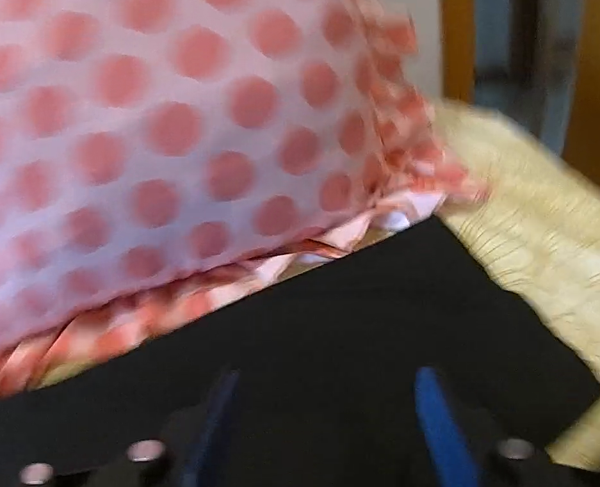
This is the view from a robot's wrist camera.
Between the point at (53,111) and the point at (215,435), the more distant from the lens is the point at (53,111).
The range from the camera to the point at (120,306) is 23cm.
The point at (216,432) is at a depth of 9cm.
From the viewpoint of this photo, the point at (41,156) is 17cm away.
